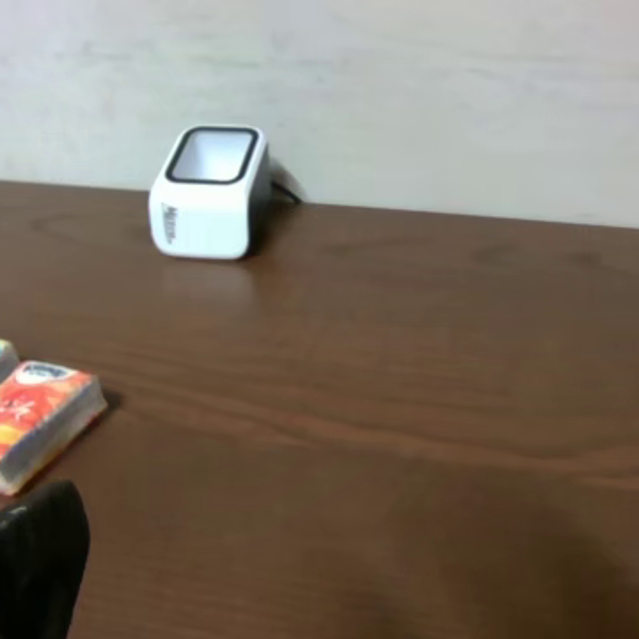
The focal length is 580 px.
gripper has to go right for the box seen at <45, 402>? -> no
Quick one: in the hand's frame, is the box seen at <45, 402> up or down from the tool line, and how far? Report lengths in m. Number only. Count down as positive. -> 0.098
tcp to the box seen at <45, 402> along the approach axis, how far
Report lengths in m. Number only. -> 0.188
